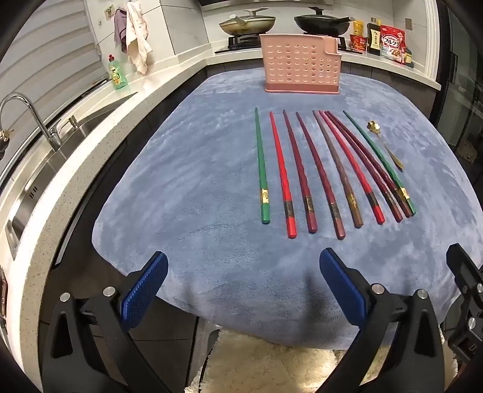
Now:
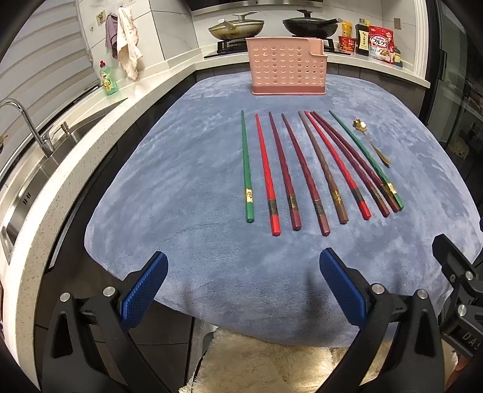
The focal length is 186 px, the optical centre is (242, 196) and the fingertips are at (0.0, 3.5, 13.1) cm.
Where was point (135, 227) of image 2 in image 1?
[146, 225]
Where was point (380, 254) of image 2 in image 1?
[392, 259]
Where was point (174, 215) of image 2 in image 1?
[188, 214]
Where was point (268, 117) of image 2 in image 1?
[283, 116]
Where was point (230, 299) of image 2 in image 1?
[243, 301]
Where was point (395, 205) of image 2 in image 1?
[408, 210]
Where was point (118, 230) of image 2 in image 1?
[129, 228]
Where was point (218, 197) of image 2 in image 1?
[233, 196]
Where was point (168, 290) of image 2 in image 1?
[180, 290]
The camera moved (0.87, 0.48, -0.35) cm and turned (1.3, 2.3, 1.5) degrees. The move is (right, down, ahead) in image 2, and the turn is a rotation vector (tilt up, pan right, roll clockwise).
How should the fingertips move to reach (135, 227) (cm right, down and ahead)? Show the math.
In image 1: (146, 225)
Lens distortion: too large to triangulate
Depth ~ 19.8 cm
Right of the camera ~ -13.0 cm
Down from the camera ~ 3.8 cm
From the fingertips = (right, down, depth) - fingertips = (-13.0, 3.8, 19.8) - (0.0, 3.5, 13.1) = (-13.0, 0.3, 6.7) cm
Between the fingers? no
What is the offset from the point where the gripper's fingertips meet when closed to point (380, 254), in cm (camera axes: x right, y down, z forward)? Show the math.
In image 1: (392, 259)
Lens distortion: too large to triangulate
Depth ~ 13.8 cm
Right of the camera ~ 13.5 cm
Down from the camera ~ 5.6 cm
From the fingertips = (right, down, depth) - fingertips = (13.5, 5.6, 13.8) - (0.0, 3.5, 13.1) = (13.5, 2.1, 0.7) cm
Between the fingers? no
